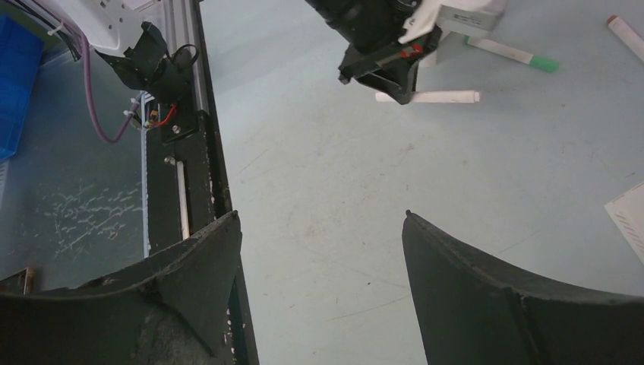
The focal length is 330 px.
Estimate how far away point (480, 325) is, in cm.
7.5
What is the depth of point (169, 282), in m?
0.079
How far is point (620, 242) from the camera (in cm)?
33.1
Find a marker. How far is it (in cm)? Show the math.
Location: (540, 62)
Edges: (465, 37), (557, 68)
Apparent size = √((557 - 465)² + (68 - 37)²) = 97 px
True size ≈ 12.2 cm
Distance = focal length × true size / apparent size = 330 × 12.2 / 97 = 41.5 cm
